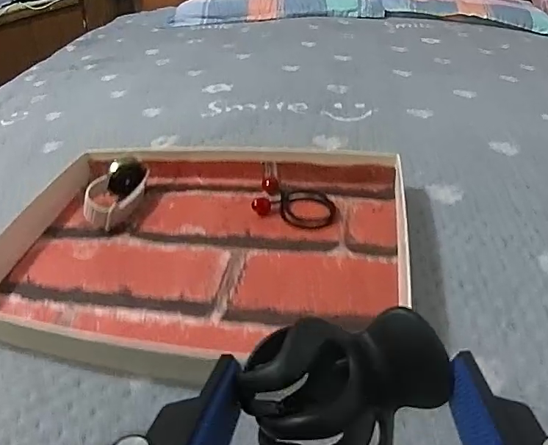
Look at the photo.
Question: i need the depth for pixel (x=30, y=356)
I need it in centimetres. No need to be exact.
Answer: 27 centimetres

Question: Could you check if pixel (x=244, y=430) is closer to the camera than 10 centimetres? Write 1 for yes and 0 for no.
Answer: 0

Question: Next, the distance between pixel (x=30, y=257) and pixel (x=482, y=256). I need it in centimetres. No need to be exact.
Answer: 38 centimetres

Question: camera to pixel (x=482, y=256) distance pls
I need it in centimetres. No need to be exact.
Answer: 32 centimetres

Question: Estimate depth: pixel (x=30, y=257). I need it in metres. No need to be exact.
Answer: 0.36 metres

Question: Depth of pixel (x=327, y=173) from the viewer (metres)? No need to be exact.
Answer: 0.42 metres

